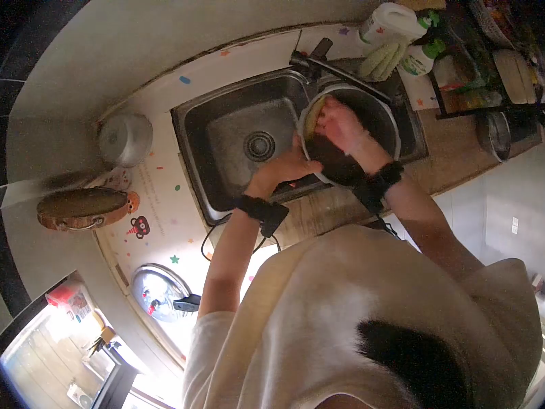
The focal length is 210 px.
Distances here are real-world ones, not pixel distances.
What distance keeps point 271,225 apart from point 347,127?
0.235 metres

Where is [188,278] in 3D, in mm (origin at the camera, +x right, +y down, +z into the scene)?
(-263, 223, 581)

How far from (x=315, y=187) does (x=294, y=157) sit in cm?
17.8

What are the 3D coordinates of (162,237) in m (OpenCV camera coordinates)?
(-0.335, 0.095, 0.567)

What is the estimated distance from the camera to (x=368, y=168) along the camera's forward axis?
1.110ft

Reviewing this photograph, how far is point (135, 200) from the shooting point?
0.544 meters

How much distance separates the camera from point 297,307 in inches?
8.32

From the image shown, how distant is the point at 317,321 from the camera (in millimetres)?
189

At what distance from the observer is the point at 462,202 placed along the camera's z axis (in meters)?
1.260

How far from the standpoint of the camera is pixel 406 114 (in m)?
0.527

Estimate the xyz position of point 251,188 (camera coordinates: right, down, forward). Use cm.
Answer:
(-3.7, -2.9, 37.5)

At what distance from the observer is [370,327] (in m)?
0.147

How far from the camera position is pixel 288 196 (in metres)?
0.553

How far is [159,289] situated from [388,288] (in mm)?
667

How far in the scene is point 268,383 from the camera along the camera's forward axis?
145 mm

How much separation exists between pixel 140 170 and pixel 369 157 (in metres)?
0.602
